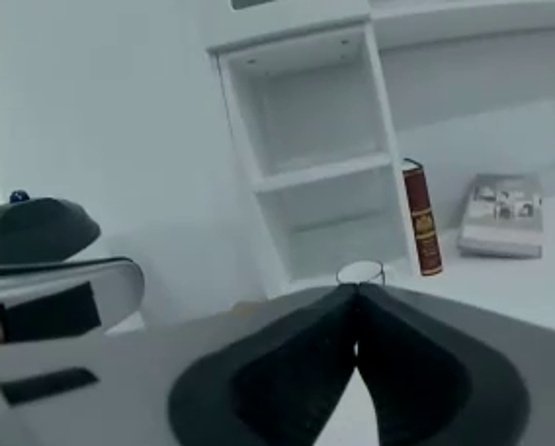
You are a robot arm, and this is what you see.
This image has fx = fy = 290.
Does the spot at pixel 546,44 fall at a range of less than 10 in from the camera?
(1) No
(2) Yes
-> 1
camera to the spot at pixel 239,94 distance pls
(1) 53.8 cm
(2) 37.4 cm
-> 1
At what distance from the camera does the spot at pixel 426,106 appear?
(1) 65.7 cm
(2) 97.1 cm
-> 1
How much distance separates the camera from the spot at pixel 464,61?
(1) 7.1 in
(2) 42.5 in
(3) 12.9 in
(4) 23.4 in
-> 4
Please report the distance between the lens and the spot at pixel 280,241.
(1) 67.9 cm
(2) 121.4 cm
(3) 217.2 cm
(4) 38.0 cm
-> 1
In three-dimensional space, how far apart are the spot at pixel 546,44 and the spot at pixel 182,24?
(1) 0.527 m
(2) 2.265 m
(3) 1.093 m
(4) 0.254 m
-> 3
